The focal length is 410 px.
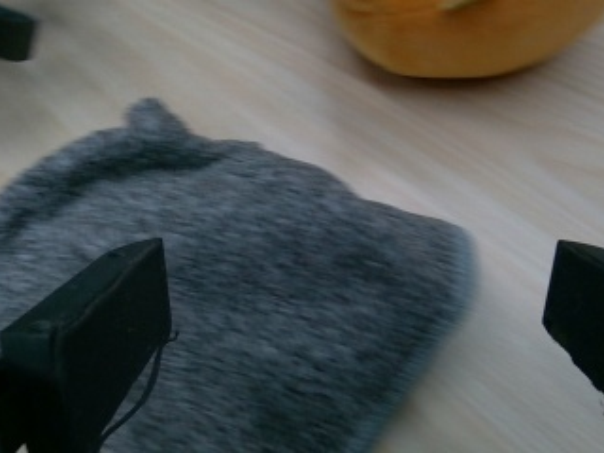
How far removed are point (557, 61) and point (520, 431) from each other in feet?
0.593

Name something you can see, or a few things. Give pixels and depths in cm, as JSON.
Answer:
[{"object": "cloth", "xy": [202, 302], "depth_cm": 15.3}]

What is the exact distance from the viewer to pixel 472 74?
190 millimetres

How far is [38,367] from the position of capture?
57 millimetres

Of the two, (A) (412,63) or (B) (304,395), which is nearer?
(B) (304,395)

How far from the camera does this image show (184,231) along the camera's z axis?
0.532ft

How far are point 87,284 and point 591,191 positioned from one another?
0.613 ft

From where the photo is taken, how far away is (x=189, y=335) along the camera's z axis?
5.79 inches

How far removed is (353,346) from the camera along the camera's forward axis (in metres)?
0.140

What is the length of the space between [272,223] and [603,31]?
0.690 ft

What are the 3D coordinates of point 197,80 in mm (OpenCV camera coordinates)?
(-56, -79, 222)

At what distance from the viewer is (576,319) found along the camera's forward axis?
0.078 m

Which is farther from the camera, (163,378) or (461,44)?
(461,44)

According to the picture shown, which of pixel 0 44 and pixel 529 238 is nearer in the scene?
pixel 529 238

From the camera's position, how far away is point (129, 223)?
17.1 centimetres

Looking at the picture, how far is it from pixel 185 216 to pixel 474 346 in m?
0.119

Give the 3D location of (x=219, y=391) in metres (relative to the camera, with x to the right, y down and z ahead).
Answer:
(-0.027, 0.055, 0.138)

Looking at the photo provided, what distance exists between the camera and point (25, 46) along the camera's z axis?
20.2cm
